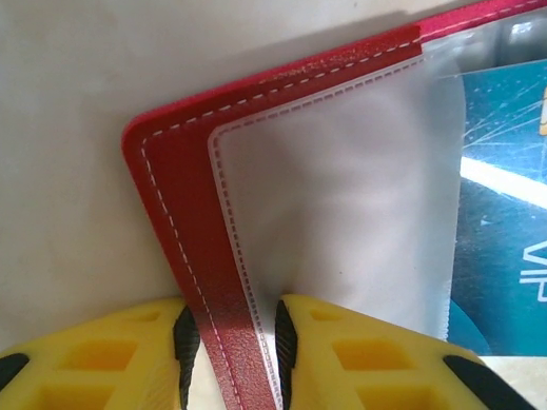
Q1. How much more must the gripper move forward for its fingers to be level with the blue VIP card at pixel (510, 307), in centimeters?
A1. ~1.2 cm.

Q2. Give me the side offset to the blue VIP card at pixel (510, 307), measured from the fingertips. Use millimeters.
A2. 73 mm to the right.

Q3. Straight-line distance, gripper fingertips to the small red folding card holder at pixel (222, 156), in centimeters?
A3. ~4.0 cm.

